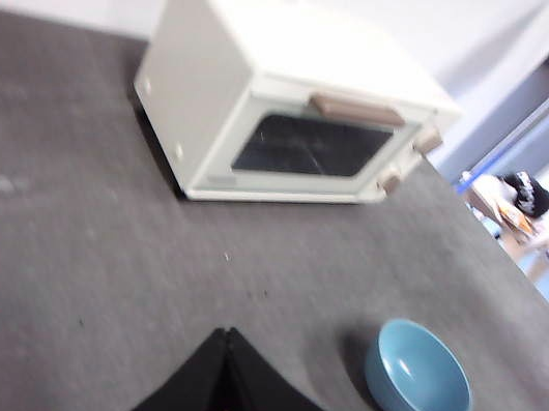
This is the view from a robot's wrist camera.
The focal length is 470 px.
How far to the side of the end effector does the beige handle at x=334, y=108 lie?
0.107 m to the right
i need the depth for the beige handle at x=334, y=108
0.468 m
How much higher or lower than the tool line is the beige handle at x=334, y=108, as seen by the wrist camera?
0.039 m up
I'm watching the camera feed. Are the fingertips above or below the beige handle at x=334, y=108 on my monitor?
below
